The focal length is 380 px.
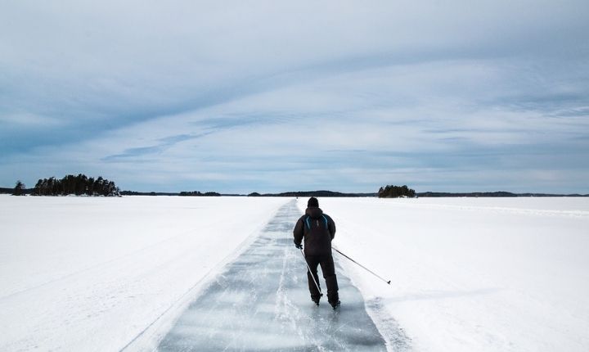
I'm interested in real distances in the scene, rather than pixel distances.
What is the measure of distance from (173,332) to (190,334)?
25cm

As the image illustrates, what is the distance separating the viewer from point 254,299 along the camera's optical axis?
7.05 meters

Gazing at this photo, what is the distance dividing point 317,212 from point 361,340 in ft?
7.46

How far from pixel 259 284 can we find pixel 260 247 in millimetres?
5620

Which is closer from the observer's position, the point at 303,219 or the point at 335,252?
the point at 303,219

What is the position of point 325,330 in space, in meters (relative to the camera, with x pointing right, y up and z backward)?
(0.45, -2.21, -5.46)

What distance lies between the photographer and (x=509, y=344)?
5.02 meters

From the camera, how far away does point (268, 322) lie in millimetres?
5758

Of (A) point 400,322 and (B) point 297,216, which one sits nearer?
(A) point 400,322

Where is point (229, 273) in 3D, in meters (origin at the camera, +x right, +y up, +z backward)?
(-1.60, -2.39, -9.40)

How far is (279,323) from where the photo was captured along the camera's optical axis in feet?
18.8

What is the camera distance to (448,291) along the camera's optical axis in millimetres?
7719

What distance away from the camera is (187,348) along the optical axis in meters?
4.76

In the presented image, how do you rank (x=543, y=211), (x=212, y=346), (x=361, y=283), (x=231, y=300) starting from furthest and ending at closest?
(x=543, y=211) > (x=361, y=283) > (x=231, y=300) > (x=212, y=346)

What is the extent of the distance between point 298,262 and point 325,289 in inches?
123

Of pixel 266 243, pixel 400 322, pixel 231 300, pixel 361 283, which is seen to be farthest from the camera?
pixel 266 243

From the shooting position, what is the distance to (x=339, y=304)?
6.66 m

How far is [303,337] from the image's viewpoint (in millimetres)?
5160

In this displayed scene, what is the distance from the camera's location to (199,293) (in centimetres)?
744

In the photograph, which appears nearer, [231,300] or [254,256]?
[231,300]

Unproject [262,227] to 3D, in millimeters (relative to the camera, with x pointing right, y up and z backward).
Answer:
(-1897, -3002, -22391)

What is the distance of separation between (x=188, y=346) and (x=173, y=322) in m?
1.06

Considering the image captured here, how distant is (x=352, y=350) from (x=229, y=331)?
175 cm
